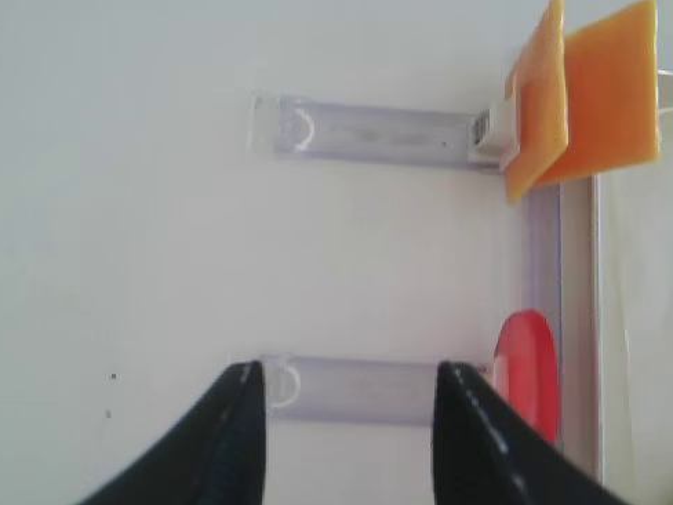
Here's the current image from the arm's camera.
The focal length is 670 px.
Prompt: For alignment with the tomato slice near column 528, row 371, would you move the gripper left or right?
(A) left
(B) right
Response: B

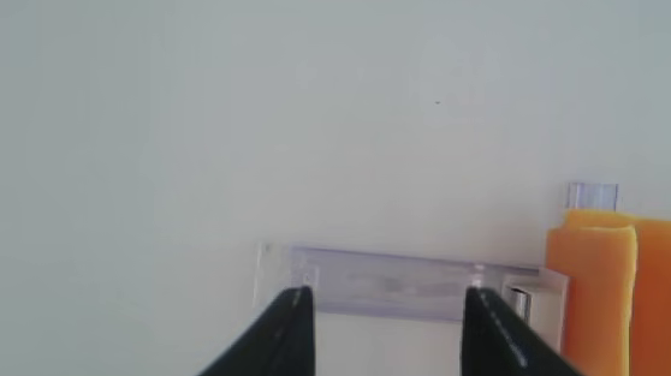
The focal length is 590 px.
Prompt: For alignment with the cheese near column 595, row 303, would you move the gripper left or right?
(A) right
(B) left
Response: A

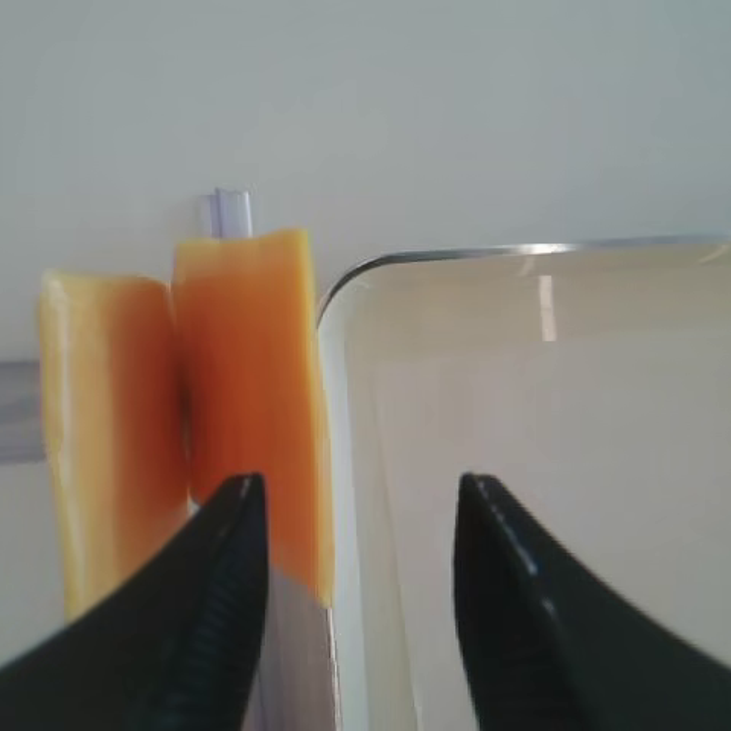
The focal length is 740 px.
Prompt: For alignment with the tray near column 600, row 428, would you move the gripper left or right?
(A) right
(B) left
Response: A

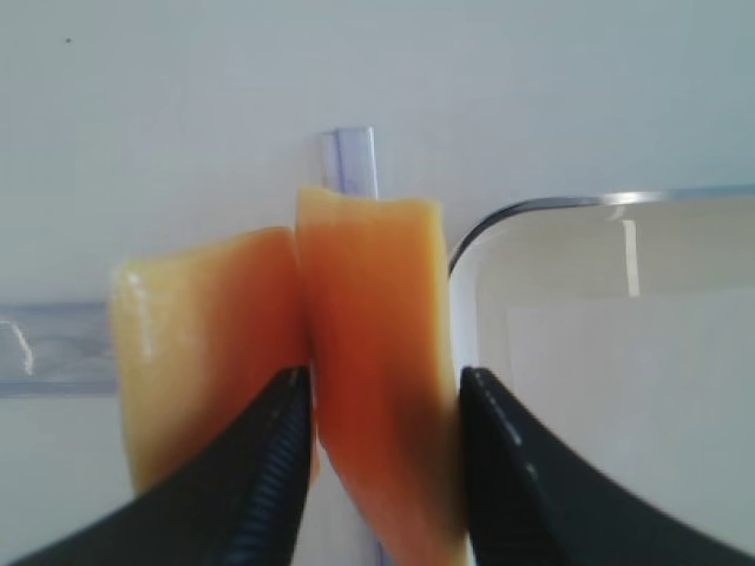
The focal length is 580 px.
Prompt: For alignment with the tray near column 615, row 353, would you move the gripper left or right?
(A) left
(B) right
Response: B

